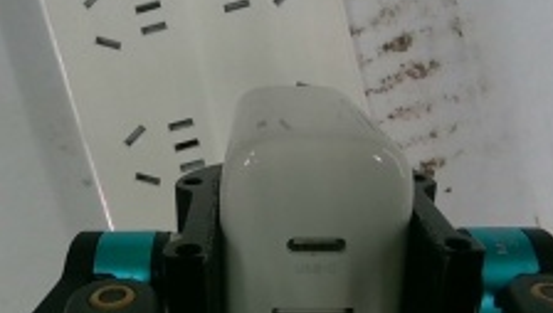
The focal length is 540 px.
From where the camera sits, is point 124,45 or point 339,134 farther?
point 124,45

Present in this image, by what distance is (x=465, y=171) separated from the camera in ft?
0.65

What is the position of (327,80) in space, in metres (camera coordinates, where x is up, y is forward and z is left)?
(0.023, 0.162, -0.015)

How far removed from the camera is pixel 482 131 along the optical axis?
0.642 feet

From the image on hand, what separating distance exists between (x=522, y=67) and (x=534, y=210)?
5.2 cm

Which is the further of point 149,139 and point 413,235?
point 149,139

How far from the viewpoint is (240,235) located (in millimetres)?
83

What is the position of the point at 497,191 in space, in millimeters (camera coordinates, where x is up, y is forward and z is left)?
(-13, 198, -79)

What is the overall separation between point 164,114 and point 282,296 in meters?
0.09

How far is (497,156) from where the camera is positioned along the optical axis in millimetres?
197

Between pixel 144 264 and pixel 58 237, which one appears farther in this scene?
pixel 58 237

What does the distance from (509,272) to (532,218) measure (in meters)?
0.13

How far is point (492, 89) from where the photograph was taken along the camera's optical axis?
0.19 metres

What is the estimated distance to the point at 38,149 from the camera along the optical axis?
186mm

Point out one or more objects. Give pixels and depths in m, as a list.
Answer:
- white charger block (317, 262): 0.085 m

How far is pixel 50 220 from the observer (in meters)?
0.19

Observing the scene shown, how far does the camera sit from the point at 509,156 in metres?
0.20

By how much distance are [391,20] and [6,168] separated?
0.14 metres
